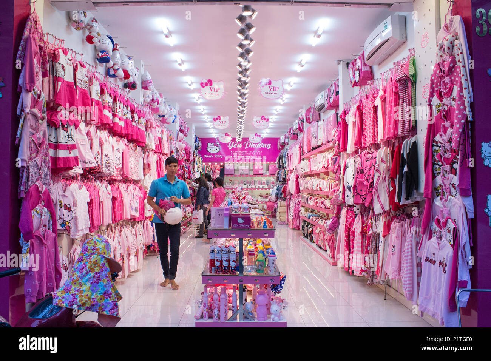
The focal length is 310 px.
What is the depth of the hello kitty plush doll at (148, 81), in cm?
606.6
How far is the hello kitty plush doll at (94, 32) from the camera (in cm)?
409.8
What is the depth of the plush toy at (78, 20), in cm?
379.1
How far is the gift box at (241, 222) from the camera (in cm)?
298.6
